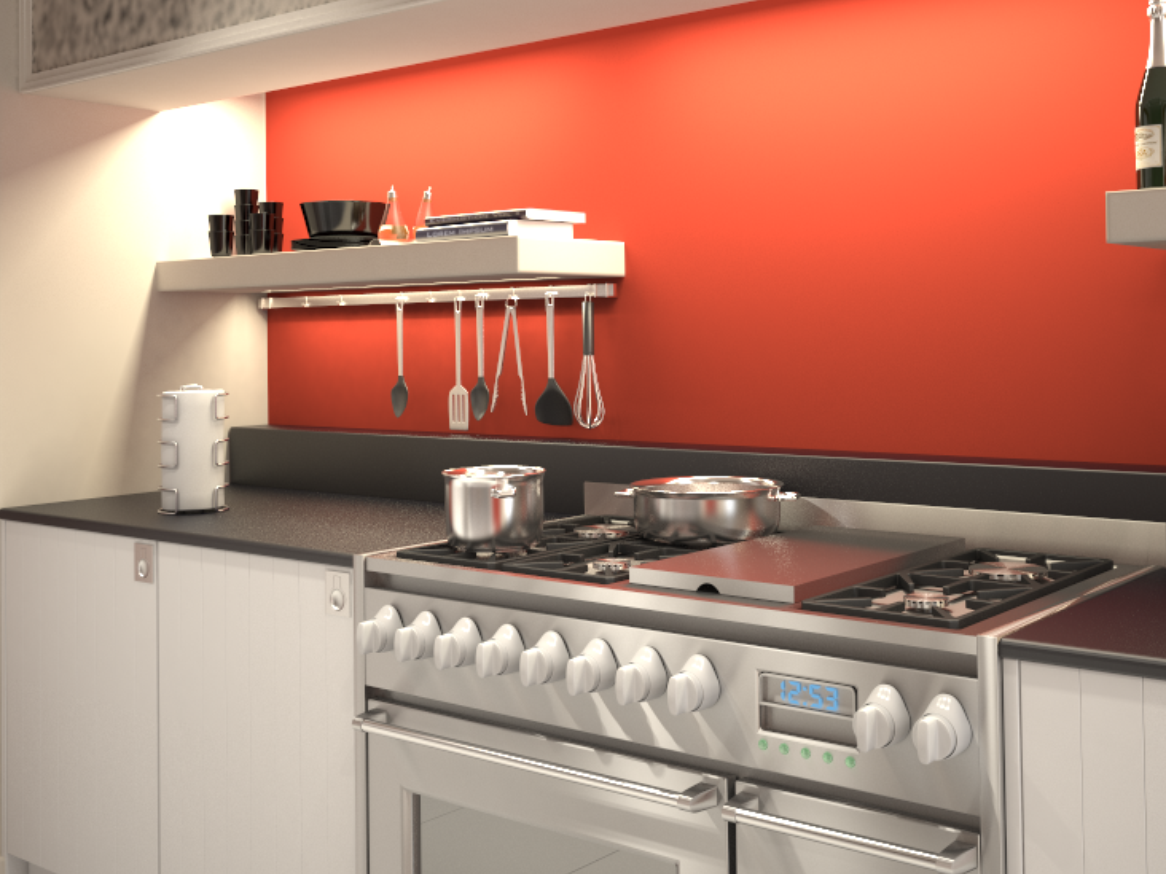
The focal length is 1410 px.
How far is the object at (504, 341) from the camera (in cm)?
354.2
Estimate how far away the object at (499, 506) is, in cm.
274.3
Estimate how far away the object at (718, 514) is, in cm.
282.7
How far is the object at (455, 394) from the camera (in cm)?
371.6
